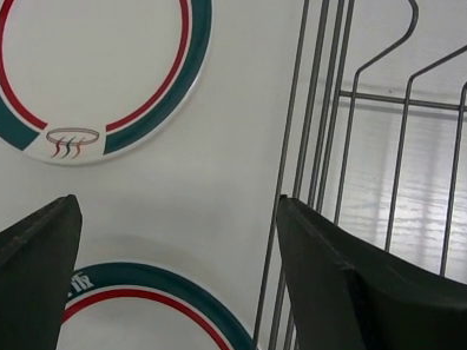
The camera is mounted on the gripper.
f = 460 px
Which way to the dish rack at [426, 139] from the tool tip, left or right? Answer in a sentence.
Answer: The dish rack at [426, 139] lies to the gripper's right.
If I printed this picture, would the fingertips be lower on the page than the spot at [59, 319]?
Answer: No.
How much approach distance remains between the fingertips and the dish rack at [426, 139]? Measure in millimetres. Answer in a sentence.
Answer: The axial distance from the jaws to the dish rack at [426, 139] is 108 millimetres.
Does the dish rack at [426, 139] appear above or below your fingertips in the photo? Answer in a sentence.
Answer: The dish rack at [426, 139] appears above the fingertips in the photo.
